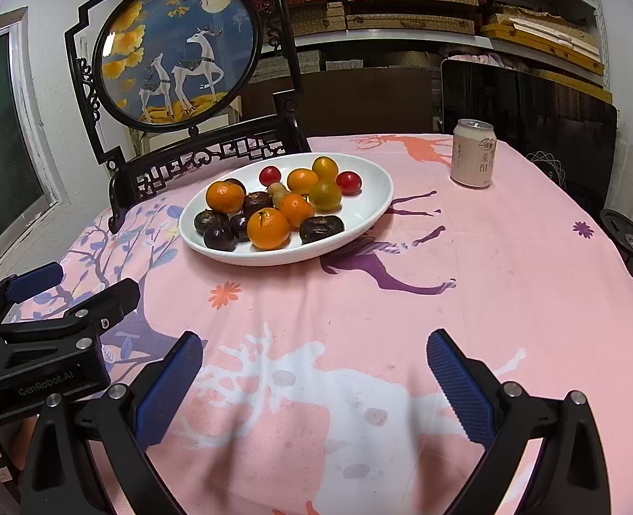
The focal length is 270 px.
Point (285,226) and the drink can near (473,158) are 26.6 cm apart.
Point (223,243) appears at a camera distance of 26.0 cm.
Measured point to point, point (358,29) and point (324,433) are 121.1 cm apart.
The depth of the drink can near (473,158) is 30.6 cm.
